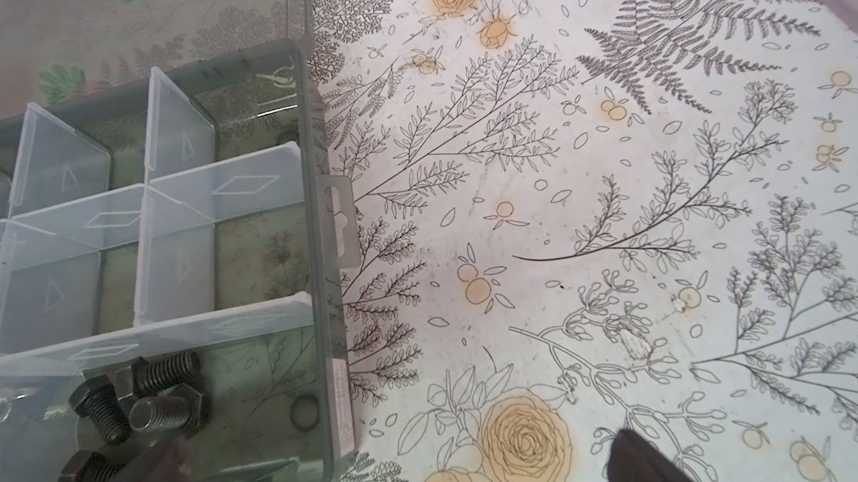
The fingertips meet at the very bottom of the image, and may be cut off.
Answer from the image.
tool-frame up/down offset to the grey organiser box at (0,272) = down: 2.2 centimetres
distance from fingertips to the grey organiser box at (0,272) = 21.3 centimetres
